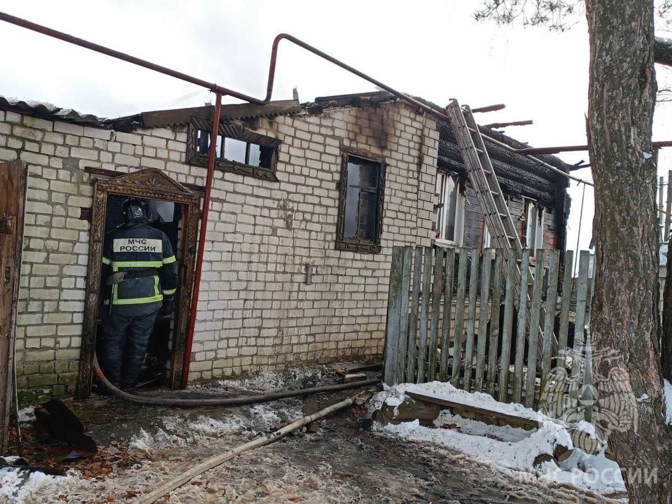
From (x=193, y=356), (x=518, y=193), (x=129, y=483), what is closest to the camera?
(x=129, y=483)

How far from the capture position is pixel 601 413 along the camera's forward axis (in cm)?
267

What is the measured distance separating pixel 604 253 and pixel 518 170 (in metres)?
10.2

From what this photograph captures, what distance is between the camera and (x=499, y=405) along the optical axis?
489 centimetres

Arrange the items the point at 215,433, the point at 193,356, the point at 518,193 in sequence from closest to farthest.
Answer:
the point at 215,433 < the point at 193,356 < the point at 518,193

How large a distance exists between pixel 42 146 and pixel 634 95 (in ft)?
16.9

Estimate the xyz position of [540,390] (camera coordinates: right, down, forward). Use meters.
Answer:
(1.95, 1.32, 4.74)

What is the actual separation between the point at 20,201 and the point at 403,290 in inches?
158

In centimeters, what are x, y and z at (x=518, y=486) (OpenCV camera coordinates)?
(148, 190, 403)

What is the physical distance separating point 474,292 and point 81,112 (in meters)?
4.84

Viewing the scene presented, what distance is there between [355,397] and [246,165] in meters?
3.27

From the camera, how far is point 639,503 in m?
2.59

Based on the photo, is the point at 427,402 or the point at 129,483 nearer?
the point at 129,483

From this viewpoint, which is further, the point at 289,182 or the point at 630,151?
the point at 289,182

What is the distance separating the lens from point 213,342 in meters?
6.39

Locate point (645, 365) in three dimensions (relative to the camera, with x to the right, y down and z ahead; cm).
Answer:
(160, 58, 256)

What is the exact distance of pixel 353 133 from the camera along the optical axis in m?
7.83

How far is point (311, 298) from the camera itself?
7.38 m

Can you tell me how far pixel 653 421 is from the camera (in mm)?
2545

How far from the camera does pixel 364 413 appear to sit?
5.71m

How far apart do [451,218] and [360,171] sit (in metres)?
2.95

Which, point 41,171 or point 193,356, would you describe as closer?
point 41,171

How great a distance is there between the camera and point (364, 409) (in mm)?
5801
